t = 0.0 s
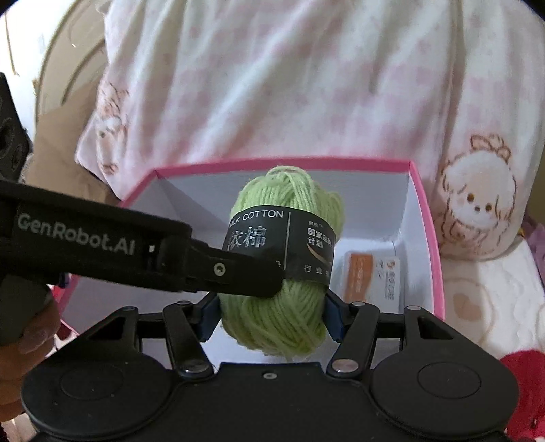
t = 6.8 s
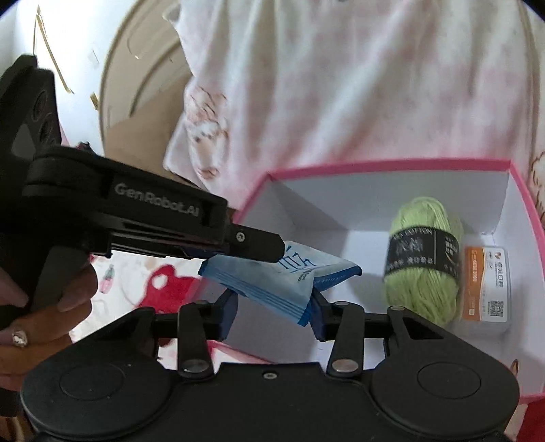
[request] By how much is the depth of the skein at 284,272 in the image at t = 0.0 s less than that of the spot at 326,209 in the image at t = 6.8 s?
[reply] 19.6 cm
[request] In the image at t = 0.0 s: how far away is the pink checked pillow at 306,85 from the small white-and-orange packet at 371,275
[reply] approximately 18.7 cm
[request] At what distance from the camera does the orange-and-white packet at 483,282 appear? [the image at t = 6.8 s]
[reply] approximately 17.1 cm
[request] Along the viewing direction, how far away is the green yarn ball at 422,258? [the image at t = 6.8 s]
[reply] approximately 18.1 cm
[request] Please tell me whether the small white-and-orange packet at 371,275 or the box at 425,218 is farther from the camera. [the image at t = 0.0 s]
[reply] the small white-and-orange packet
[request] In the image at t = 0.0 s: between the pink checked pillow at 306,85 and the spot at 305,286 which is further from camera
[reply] the pink checked pillow at 306,85
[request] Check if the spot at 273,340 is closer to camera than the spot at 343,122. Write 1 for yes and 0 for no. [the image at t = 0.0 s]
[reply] 1
